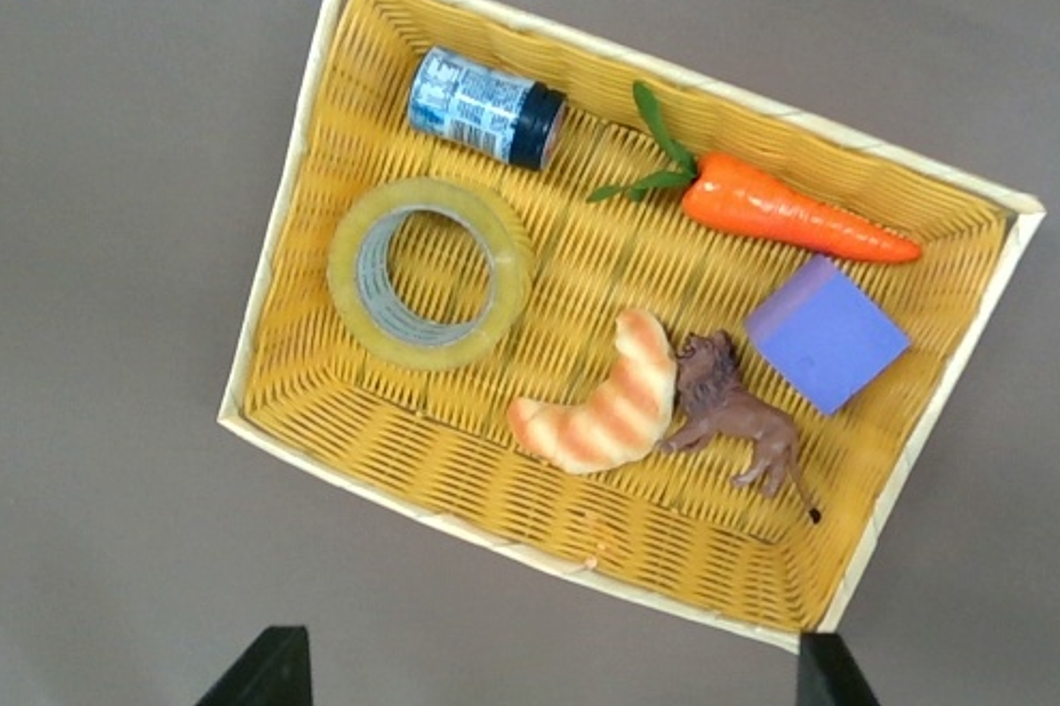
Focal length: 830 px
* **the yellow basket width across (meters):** 0.38
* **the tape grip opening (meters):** 0.11
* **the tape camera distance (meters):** 0.48
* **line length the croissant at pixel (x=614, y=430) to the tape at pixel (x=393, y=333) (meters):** 0.14
